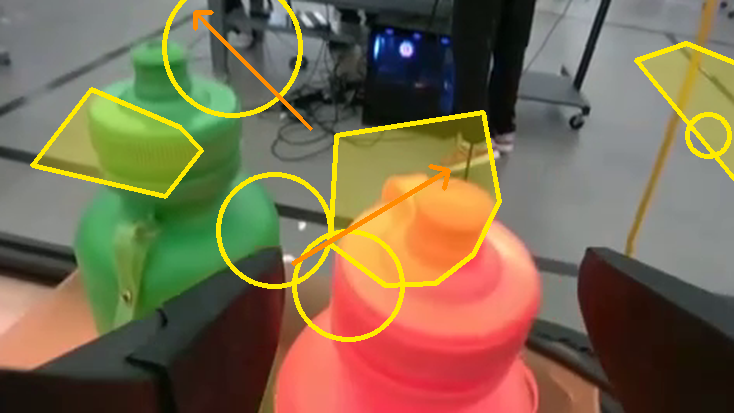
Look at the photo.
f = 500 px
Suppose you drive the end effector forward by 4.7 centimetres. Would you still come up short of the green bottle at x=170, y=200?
Yes
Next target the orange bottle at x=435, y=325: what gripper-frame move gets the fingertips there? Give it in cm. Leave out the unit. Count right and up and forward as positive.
0.2, -1.7, 0.0
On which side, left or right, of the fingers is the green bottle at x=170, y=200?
left
